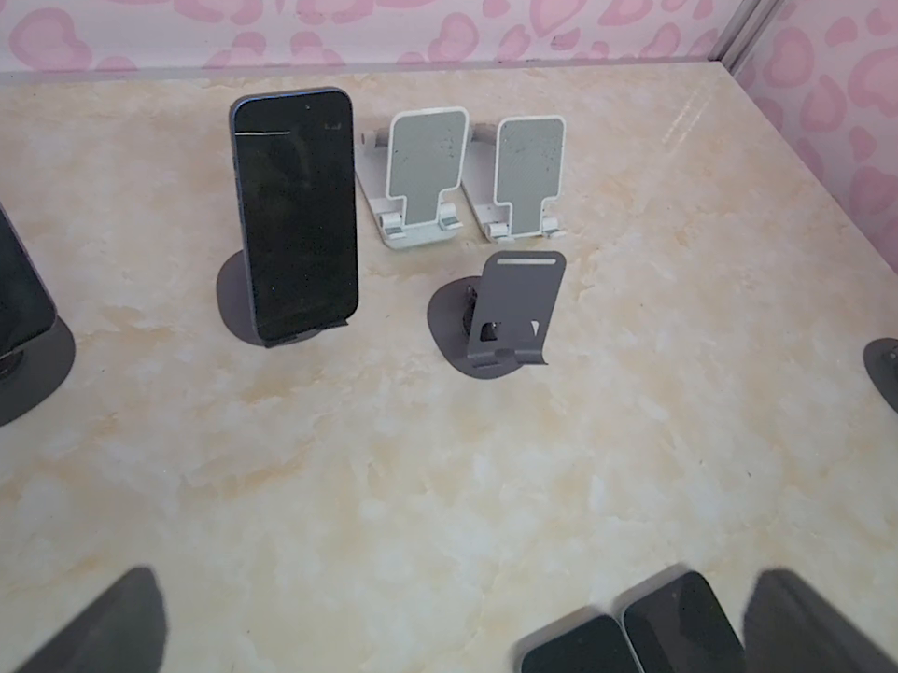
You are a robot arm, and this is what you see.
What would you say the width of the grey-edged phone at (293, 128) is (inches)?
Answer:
2.7 in
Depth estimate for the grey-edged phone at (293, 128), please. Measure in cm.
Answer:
35.6 cm
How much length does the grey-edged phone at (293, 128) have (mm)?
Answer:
145 mm
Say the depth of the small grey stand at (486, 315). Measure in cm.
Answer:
42.3 cm
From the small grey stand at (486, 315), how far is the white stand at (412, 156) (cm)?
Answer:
13.2 cm
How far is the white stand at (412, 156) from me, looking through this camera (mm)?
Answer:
478 mm
